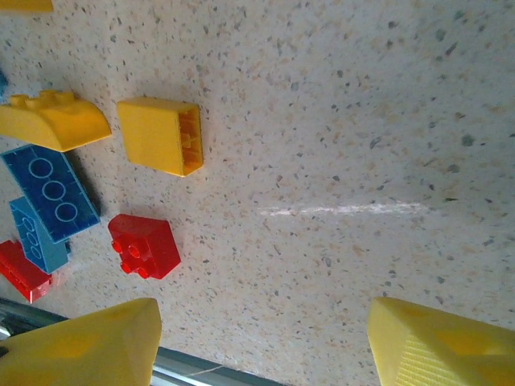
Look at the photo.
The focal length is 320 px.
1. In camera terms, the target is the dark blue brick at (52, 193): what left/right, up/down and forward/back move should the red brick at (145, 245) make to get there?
69mm left, 31mm up, 20mm forward.
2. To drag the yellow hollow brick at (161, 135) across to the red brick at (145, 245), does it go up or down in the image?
Down.
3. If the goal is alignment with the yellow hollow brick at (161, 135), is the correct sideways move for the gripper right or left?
Left.
